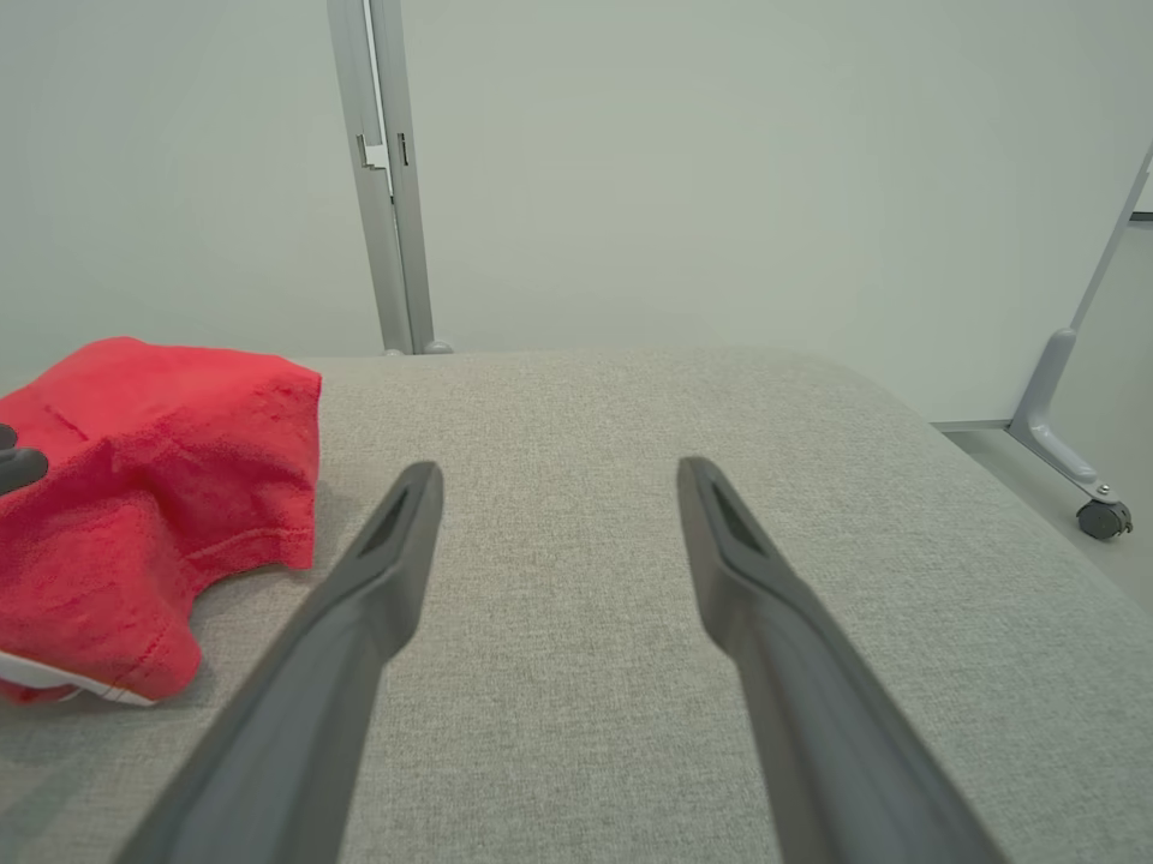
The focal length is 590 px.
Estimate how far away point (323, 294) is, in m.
0.73
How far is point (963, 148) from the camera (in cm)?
68.6
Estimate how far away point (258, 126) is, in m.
0.63
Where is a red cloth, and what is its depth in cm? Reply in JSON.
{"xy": [65, 571], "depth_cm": 18.6}
